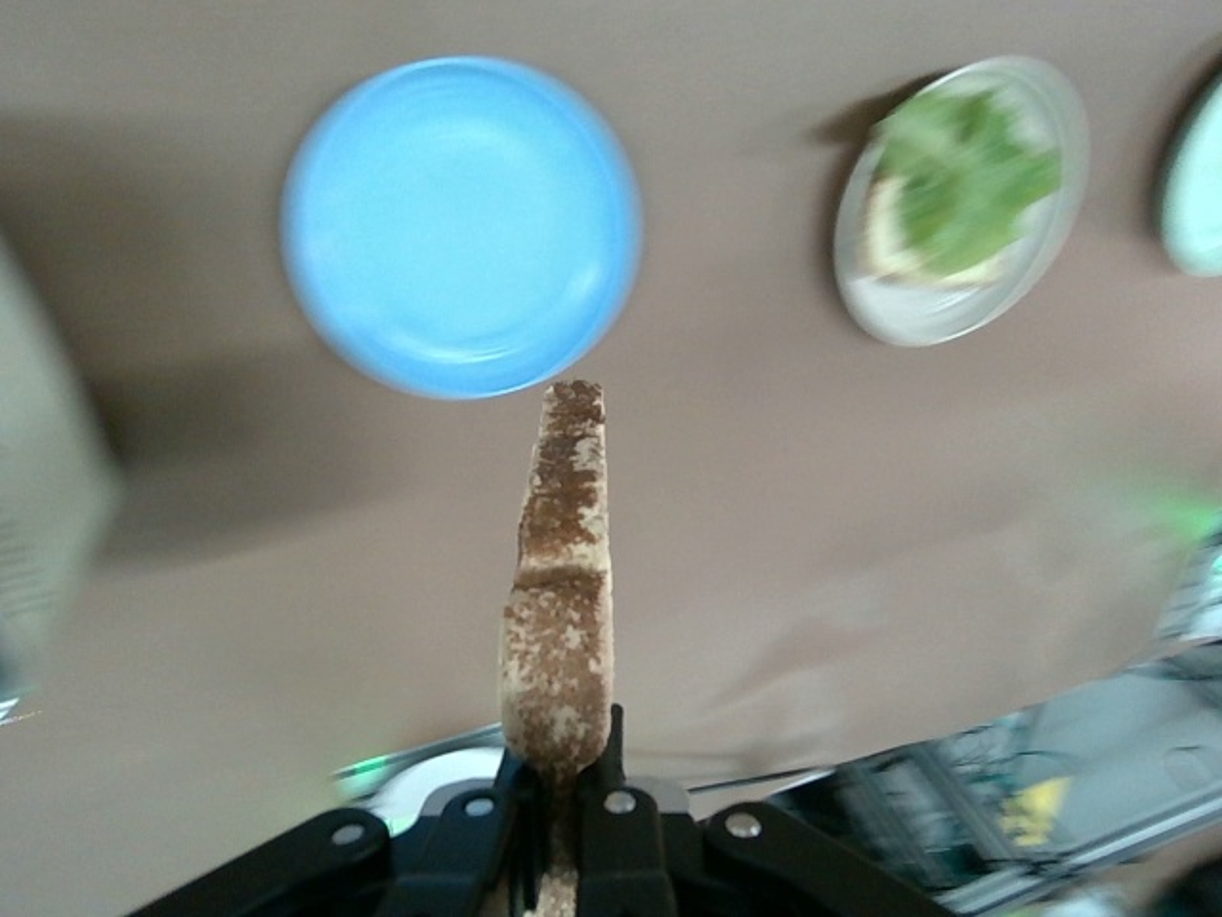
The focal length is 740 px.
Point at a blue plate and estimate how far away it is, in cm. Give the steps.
Position in the image: (464, 214)
Opposite edges: (461, 58), (461, 398)
Apparent size = 398 - 58 = 340 px
Real size ≈ 20.0 cm
Depth = focal length · real size / apparent size = 740 · 20.0 / 340 = 43.5 cm
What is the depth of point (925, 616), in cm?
80.1
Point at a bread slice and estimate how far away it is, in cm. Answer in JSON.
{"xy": [888, 258], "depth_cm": 54.4}
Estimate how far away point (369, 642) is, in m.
0.591
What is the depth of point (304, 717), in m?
0.608
